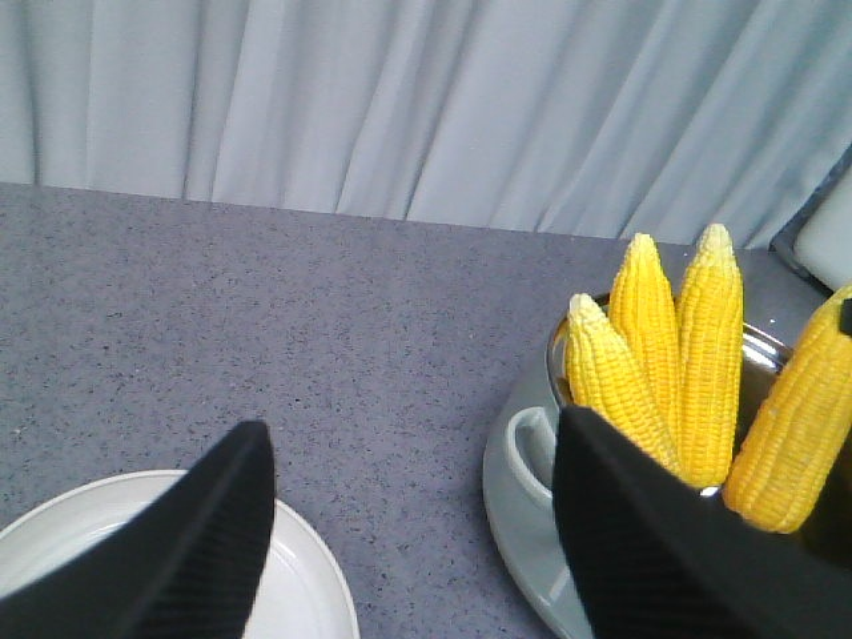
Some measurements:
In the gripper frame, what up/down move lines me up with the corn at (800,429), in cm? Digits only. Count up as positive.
-11.8
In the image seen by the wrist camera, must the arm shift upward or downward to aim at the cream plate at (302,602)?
down
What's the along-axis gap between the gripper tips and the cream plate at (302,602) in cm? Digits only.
17.9
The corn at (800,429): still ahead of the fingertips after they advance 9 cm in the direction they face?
yes
